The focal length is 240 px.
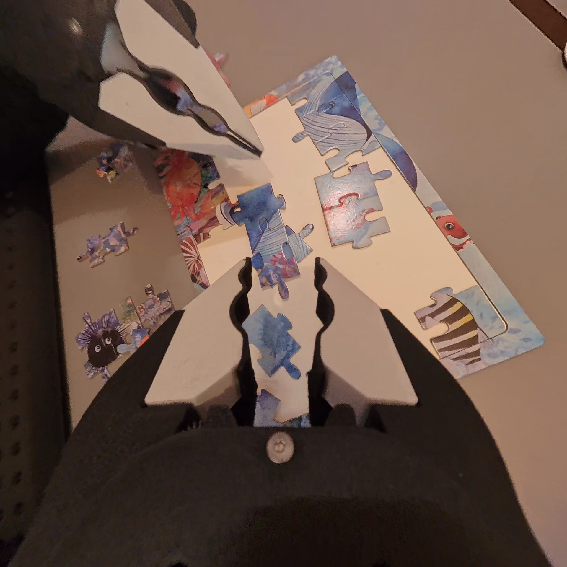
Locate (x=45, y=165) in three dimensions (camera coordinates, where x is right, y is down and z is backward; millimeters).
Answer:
(-302, -149, -301)

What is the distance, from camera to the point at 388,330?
0.084 metres

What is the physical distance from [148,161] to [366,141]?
22.9 centimetres

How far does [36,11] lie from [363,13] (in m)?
0.273

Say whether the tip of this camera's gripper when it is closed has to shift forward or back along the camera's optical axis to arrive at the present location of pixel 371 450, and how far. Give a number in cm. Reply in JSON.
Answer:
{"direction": "back", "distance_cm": 10.3}

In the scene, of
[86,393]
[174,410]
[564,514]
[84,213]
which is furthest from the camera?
[84,213]

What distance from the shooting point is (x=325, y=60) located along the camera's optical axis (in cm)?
23.8

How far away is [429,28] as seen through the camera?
0.219m

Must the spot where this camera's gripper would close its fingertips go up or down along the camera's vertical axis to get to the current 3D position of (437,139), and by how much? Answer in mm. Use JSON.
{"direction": "up", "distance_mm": 104}

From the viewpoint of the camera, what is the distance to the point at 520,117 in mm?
184

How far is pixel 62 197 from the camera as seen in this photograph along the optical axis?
0.281 meters

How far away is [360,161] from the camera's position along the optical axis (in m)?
0.208

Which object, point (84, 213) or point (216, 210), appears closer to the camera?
point (216, 210)

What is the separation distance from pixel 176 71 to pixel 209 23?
9.41 inches

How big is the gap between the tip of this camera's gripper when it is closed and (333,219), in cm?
7.6

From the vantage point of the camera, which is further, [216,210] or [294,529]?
[216,210]

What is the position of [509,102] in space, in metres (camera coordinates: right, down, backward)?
(0.180, -0.144, -0.189)

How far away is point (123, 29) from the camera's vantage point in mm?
130

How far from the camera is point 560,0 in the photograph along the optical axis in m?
0.197

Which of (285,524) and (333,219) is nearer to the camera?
(285,524)

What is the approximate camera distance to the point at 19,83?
224 millimetres

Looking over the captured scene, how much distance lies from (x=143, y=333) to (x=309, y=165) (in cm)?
21.6

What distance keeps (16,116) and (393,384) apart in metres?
0.398

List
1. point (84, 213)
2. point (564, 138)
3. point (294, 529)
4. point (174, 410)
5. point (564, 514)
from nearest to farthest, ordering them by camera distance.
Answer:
point (294, 529) → point (174, 410) → point (564, 514) → point (564, 138) → point (84, 213)

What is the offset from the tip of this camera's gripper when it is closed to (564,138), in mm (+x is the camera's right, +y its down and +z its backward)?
(206, -92, -22)

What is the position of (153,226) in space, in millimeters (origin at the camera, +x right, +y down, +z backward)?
(-132, -58, -242)
